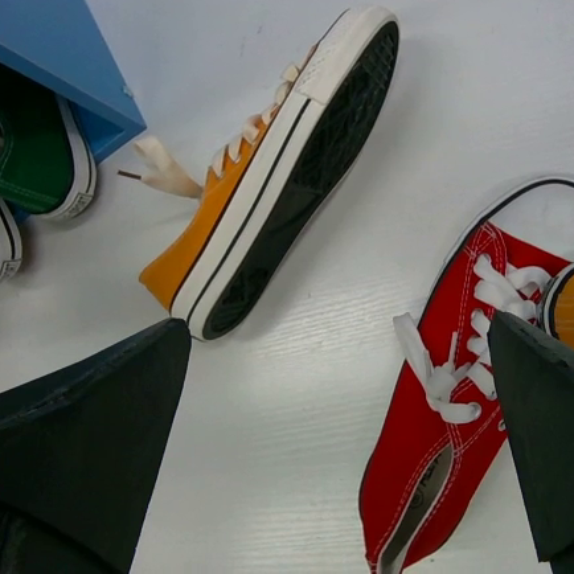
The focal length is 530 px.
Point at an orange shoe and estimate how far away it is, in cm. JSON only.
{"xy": [277, 171], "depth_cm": 30.6}
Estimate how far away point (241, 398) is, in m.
0.376
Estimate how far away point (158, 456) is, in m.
0.124
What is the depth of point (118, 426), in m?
0.105
